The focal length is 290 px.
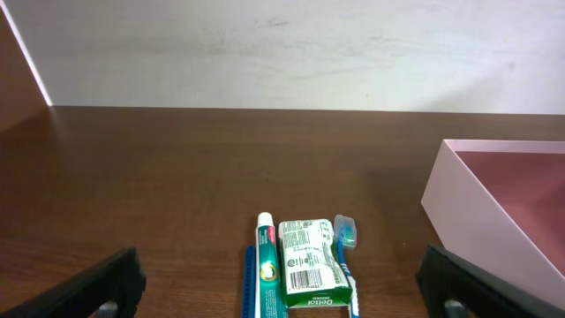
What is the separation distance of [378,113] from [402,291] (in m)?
0.420

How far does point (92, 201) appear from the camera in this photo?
368mm

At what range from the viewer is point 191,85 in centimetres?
60.3

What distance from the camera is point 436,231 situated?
1.080 ft

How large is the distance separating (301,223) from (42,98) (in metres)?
0.662

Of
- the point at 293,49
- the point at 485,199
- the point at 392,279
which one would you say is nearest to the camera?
the point at 485,199

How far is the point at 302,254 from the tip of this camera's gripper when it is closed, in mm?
174

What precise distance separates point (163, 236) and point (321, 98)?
0.420 meters

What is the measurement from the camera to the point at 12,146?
48.6 centimetres

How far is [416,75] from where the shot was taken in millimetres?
575

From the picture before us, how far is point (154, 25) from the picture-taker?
0.542 meters

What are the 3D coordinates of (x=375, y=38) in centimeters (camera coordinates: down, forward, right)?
(-23.0, 54.0, 17.5)

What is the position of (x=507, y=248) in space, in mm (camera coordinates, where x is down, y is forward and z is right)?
(69, 221, 175)

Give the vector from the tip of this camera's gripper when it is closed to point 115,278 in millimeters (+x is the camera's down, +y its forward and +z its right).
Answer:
(0, -15, -46)

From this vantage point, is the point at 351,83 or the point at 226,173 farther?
the point at 351,83

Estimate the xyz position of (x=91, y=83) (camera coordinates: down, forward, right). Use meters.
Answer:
(-0.164, 0.609, -0.411)

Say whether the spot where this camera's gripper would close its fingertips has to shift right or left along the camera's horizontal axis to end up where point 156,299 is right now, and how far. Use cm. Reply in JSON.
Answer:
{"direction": "left", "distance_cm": 11.4}

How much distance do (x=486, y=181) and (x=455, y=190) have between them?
8.1 cm

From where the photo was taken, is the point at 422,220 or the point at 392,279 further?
the point at 422,220

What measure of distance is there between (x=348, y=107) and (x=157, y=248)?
46.5 cm

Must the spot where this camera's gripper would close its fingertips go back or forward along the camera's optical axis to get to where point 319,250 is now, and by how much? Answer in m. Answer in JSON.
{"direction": "forward", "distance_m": 0.169}

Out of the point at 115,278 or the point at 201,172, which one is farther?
the point at 201,172

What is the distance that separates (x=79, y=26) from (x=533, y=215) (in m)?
0.797

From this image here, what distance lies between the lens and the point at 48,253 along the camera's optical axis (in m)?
0.299

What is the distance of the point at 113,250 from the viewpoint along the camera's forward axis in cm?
30.3

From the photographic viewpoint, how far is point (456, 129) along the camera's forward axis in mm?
551

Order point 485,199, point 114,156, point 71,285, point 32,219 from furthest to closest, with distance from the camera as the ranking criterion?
point 114,156, point 32,219, point 485,199, point 71,285
